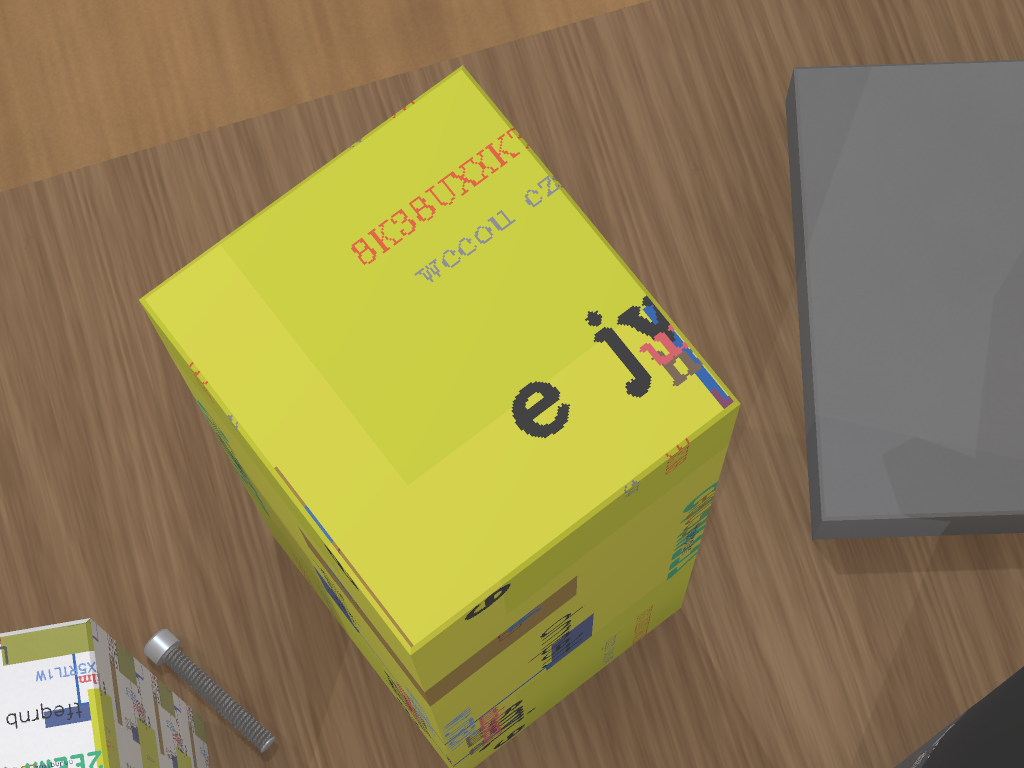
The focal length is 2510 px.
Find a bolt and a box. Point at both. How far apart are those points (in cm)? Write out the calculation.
Bolt: at (206, 687), depth: about 58.4 cm
Box: at (456, 415), depth: about 40.0 cm
Difference across the image: about 9.0 cm
Depth difference = 58.4 - 40.0 = 18.4 cm
Distance = sqrt(difference across the image^2 + depth difference^2) = sqrt(9.0^2 + 18.4^2) = 20.5 cm
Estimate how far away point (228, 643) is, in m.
0.593
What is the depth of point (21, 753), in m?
0.438
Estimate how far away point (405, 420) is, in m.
0.400
